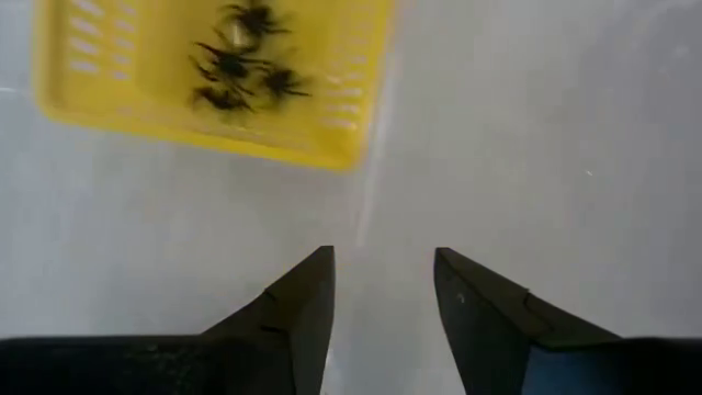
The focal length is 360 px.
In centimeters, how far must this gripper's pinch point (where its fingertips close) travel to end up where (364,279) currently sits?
11.7

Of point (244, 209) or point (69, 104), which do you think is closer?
point (69, 104)

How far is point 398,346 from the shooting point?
240 mm

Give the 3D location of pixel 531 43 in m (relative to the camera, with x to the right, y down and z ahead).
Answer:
(0.109, -0.097, 0.217)

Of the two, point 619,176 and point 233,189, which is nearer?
point 233,189

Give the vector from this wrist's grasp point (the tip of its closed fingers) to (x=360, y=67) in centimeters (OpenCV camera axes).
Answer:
(-0.8, -7.5, 4.1)

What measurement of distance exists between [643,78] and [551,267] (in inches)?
5.73

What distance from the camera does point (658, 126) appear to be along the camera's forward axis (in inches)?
10.08

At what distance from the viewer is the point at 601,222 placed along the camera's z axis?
0.26 meters

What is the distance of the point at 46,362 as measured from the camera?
0.04 metres

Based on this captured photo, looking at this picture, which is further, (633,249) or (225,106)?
(633,249)

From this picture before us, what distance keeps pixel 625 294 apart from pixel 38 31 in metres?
0.39

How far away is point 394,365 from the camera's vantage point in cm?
24.2

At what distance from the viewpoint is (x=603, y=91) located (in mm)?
237

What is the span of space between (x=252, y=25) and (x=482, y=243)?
18.9cm

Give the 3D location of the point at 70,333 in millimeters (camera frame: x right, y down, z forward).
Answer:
(-150, 70, 185)

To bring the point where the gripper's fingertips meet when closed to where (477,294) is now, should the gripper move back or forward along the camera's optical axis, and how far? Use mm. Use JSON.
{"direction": "back", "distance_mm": 33}

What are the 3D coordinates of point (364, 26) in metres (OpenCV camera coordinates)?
(0.004, -0.073, 0.149)

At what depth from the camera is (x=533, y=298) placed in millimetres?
72

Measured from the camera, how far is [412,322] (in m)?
0.24

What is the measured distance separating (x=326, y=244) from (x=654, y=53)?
0.26 m

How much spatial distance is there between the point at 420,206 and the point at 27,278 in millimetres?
212

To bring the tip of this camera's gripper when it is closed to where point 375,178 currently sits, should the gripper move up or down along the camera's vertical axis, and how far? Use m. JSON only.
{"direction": "up", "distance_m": 0.032}

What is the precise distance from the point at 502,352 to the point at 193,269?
17.3 cm

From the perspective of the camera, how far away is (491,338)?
71mm

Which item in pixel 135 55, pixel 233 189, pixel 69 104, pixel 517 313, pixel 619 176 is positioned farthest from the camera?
pixel 619 176

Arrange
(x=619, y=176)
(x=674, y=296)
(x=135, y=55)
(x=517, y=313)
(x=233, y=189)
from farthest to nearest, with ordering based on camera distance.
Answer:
(x=674, y=296) > (x=619, y=176) > (x=233, y=189) > (x=135, y=55) > (x=517, y=313)
